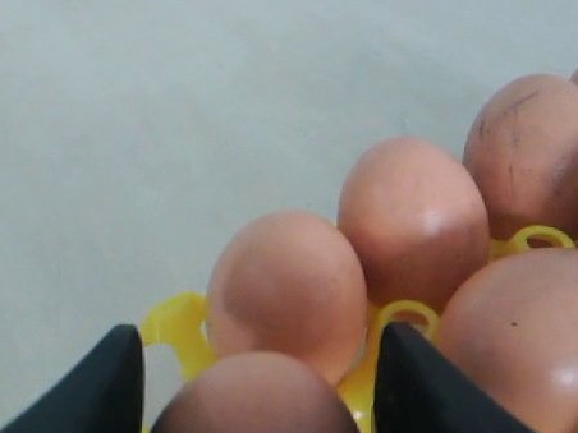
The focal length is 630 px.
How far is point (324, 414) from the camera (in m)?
0.097
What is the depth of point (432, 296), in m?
0.174
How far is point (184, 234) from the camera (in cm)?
27.2
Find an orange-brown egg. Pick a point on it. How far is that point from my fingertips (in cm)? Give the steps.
Where the fingertips would meet: at (262, 366), depth ≈ 12.0 cm
Orange-brown egg: at (285, 289), depth ≈ 15.4 cm
Ahead = object depth - fingertip depth = 15.4 - 12.0 = 3.4 cm
Right of the fingertips ≈ 0.6 cm
Down from the fingertips ≈ -1.0 cm
Distance = sqrt(ahead^2 + right^2 + down^2) = sqrt(3.4^2 + 0.6^2 + (-1.0)^2) = 3.6 cm
